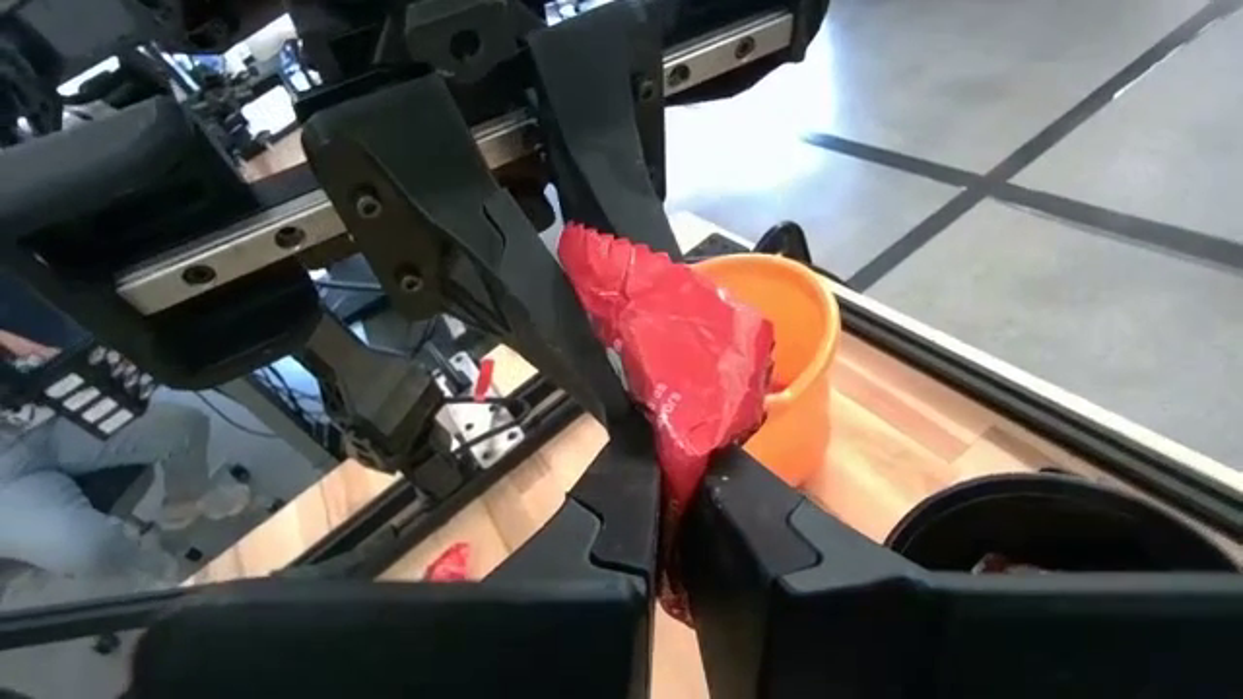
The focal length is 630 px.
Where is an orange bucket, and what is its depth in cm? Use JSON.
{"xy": [770, 282], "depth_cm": 46.4}
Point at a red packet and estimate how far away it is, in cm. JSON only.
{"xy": [688, 340], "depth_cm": 9.6}
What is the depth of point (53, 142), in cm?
11.5
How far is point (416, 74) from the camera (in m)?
0.140
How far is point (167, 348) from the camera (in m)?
0.143
